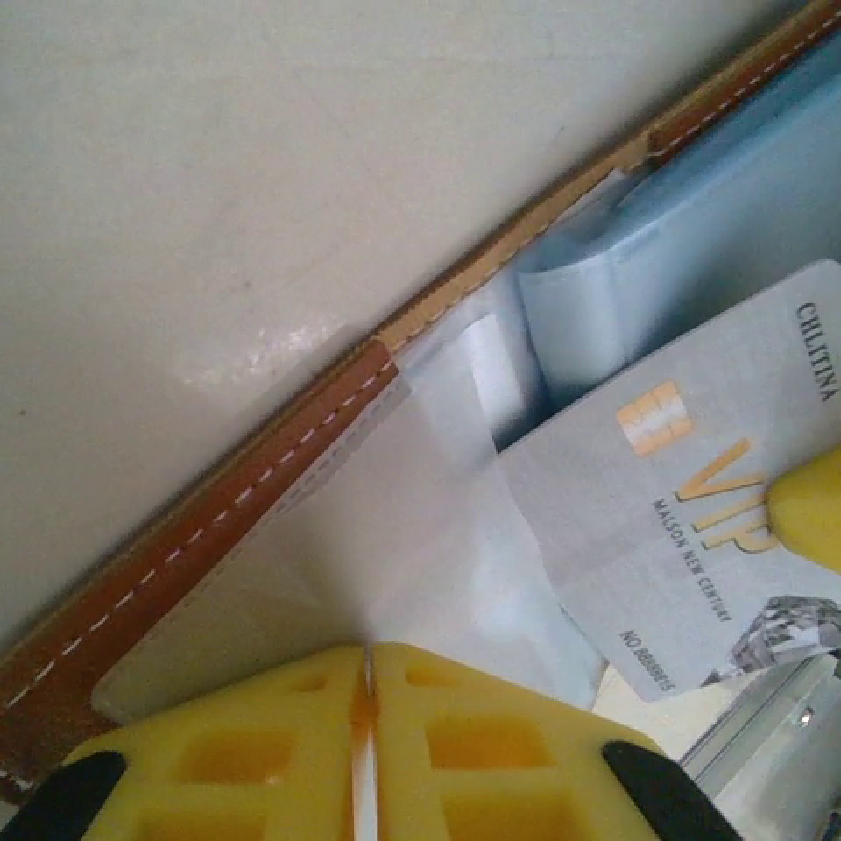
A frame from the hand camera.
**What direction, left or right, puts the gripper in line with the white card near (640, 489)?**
right

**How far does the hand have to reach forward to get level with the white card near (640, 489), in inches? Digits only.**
0.6

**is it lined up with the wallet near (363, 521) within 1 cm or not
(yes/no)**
No

